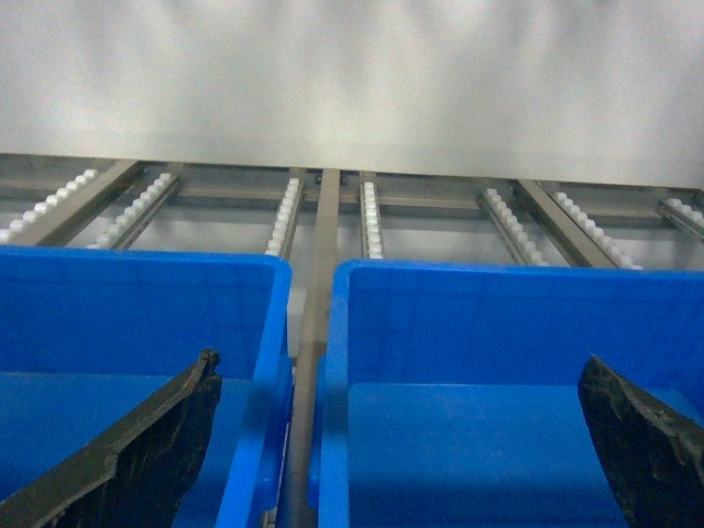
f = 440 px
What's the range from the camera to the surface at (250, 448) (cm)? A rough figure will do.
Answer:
I'd estimate 25 cm.
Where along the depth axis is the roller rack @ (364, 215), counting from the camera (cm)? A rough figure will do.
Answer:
Close to 89 cm.
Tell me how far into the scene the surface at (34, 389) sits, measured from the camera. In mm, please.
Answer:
Roughly 467 mm.
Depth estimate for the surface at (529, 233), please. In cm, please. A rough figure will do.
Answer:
98 cm or so.
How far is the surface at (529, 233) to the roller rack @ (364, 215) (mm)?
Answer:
375 mm
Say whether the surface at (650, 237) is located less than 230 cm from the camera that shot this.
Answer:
yes
